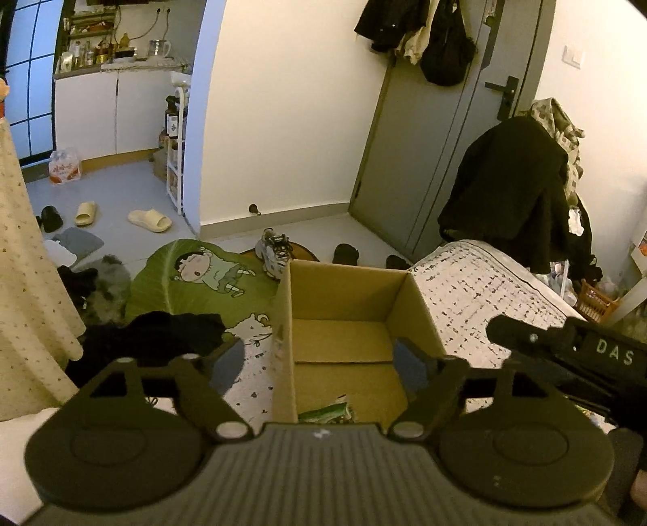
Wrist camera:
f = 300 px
I'm trying to figure out if point 167,235 or point 457,378 is closer to the camera. Which?

point 457,378

depth from camera for point 308,195

approx. 61.4 inches

Need the farther of point 463,455 and point 179,149 from the camera.

point 179,149

Tell me the distance between point 167,235 and point 457,378.

approx. 54.5 inches

How far is point 264,24 from me, looking through this camera?

approx. 33.8 inches

